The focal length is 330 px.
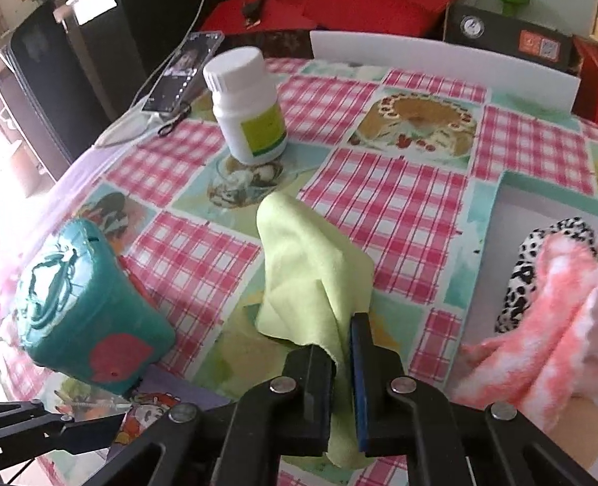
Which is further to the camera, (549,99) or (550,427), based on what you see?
(549,99)

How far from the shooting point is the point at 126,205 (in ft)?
1.00

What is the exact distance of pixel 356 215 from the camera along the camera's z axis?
0.782ft

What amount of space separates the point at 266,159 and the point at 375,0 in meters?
0.30

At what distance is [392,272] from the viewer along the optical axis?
20.3cm

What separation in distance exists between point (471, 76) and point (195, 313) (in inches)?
16.72

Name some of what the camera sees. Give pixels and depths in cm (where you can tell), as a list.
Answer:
- yellow-green label (264, 132): 27.1 cm
- fluffy pink-and-white towel (580, 308): 9.2 cm
- shallow teal-rimmed white tray (533, 186): 18.9 cm
- thin lime-green microfibre cloth (311, 281)
- desk (412, 192): 24.3 cm

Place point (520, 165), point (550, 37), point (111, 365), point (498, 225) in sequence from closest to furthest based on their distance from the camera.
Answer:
point (111, 365) → point (498, 225) → point (520, 165) → point (550, 37)

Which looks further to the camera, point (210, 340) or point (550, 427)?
point (210, 340)

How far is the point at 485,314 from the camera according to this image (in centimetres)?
16.7

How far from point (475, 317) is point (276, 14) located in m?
0.58

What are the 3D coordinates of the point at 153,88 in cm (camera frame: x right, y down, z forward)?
(-23.2, -23.4, 42.6)

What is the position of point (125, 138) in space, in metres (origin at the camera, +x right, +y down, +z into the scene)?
(-0.253, -0.146, 0.400)

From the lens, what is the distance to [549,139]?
0.24 m

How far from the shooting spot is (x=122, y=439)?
0.452 ft

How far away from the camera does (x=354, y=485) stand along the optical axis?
134 millimetres

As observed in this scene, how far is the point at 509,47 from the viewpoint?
296mm

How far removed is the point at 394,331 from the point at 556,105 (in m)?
0.38
